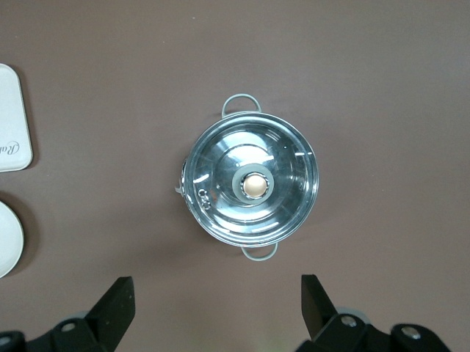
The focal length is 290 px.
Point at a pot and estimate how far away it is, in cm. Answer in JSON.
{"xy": [251, 184], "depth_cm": 45.2}
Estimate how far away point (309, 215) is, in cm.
64.8
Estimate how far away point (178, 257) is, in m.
0.643
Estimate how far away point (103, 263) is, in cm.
63.5
